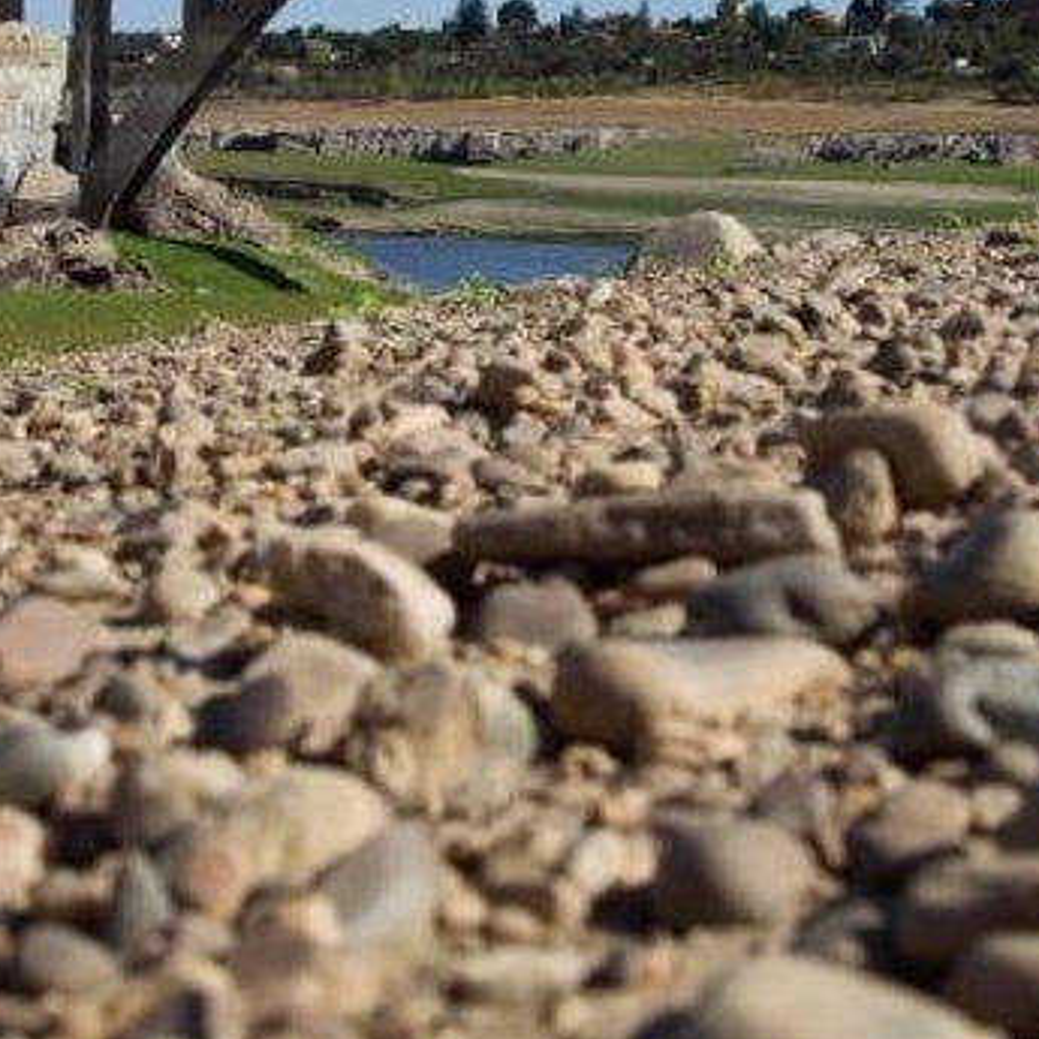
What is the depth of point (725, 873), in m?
2.805
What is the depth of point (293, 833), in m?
2.949
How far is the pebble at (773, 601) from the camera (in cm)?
362.5
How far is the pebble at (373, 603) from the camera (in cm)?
377.5
